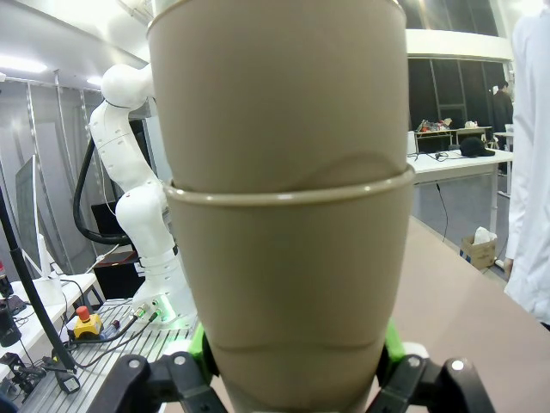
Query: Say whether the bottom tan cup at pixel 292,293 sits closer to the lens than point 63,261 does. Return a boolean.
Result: true
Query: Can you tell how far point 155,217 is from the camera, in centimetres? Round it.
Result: 76 cm
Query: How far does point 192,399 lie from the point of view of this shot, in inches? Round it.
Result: 3 in
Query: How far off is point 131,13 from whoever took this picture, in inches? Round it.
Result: 86 in
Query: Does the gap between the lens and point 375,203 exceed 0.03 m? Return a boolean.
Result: true
